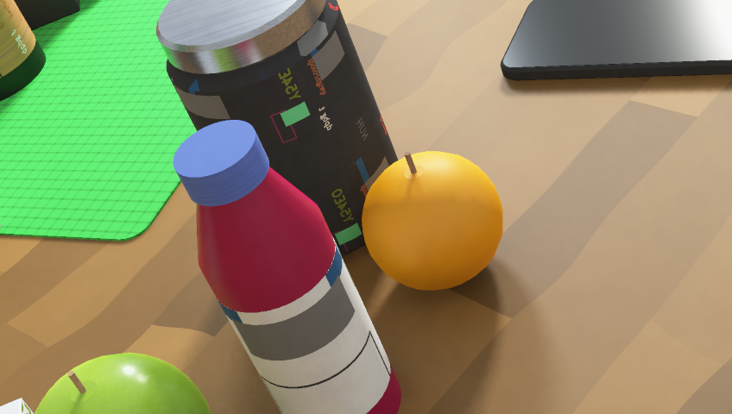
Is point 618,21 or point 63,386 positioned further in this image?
point 618,21

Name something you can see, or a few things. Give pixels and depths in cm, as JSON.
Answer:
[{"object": "bottle", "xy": [282, 279], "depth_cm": 40.2}]

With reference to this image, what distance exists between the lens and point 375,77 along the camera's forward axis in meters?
0.657

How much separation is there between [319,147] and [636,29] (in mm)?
194

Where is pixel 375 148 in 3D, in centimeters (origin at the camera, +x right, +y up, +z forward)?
(0.4, 2.6, 52.9)

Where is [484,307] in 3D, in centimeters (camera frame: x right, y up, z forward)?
(5.0, -4.3, 49.4)

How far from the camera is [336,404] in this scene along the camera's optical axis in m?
0.442

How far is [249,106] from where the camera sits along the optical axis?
19.17 inches

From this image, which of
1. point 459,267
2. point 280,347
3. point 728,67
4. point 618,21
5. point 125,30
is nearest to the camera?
point 280,347

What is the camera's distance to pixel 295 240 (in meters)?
0.402

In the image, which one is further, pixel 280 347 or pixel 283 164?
pixel 283 164

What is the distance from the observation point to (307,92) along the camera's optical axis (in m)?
0.490

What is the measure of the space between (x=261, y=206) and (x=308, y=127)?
0.109 m

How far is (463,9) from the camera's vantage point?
0.682 metres

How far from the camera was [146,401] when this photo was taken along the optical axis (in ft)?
1.404

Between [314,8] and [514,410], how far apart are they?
0.602 feet

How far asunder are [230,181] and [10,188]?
1.137 ft

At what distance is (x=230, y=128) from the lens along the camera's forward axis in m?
0.399
